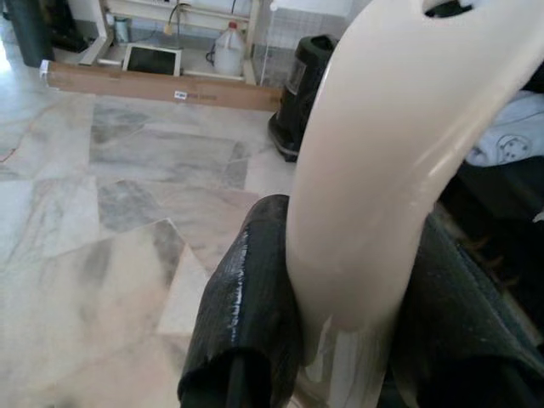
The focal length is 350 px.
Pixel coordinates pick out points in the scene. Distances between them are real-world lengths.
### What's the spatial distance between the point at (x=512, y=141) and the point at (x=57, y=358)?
Estimated: 41 in.

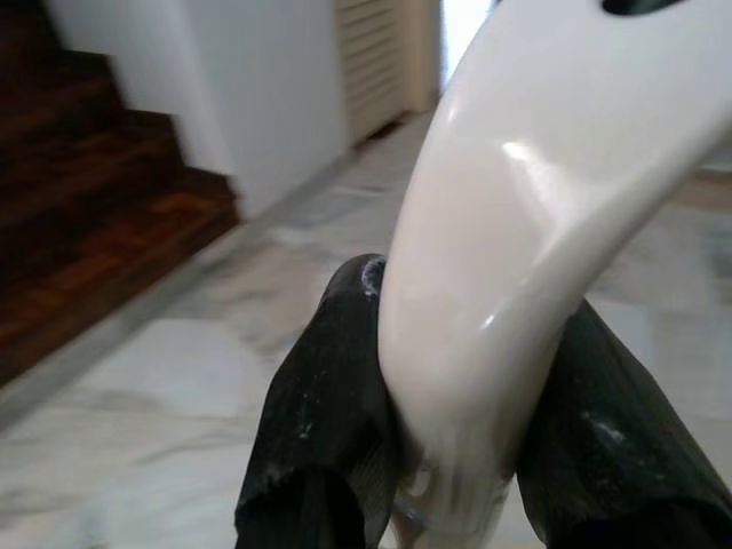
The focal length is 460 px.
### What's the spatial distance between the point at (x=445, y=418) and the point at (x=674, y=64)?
Estimated: 2 in.

